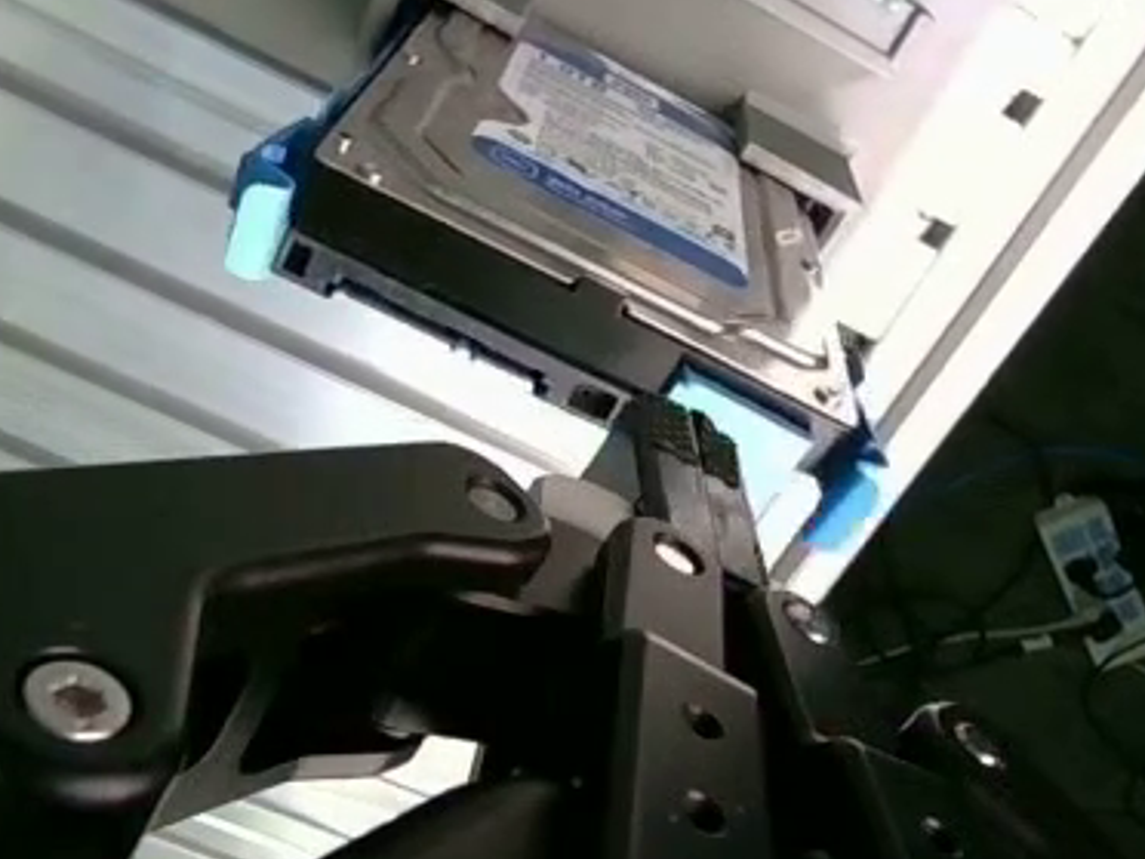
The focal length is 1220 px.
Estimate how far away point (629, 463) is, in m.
0.15
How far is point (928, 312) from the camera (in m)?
0.36
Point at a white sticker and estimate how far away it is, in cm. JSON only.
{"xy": [610, 143], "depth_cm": 25.8}
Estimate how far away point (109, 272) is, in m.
0.37
